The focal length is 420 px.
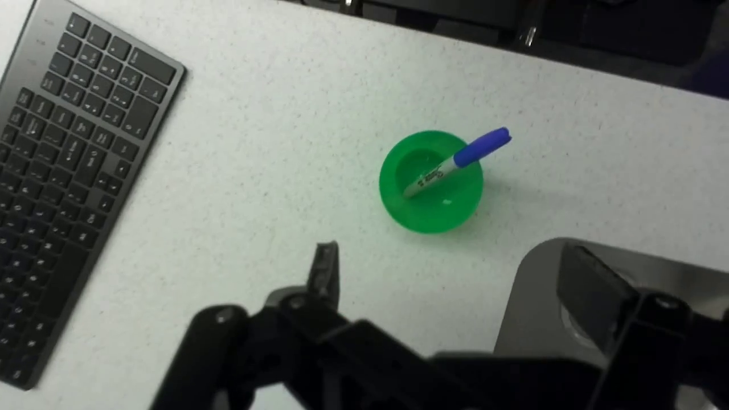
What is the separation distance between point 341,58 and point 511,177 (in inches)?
7.56

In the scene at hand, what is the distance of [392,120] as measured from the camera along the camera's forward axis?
38.6 cm

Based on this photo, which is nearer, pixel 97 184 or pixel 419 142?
pixel 419 142

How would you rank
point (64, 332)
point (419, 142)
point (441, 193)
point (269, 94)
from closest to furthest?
point (419, 142) < point (441, 193) < point (269, 94) < point (64, 332)

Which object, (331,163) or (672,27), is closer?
(331,163)

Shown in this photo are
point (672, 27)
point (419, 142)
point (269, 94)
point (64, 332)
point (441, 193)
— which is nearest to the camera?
point (419, 142)

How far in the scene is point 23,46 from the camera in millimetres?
368

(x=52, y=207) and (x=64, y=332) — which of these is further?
(x=64, y=332)

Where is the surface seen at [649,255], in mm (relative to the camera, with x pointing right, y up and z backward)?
(272, -47, -401)

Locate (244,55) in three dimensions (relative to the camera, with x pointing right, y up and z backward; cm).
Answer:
(-11.1, 13.7, -38.0)

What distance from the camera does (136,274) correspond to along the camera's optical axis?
1.363 feet

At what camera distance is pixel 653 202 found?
393mm

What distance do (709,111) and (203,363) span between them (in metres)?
0.467

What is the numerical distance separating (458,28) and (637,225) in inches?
11.35

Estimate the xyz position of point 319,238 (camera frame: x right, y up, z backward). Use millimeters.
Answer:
(-45, -31, -404)

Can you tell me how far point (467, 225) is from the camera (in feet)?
1.311

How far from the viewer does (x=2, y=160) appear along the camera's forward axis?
0.384 metres

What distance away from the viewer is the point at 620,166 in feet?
1.274

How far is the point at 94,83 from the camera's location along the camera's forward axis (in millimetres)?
372

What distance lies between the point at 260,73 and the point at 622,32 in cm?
41.4

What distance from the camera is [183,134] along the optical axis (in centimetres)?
39.3

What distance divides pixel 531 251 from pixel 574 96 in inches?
5.85

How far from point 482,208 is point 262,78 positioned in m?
0.238
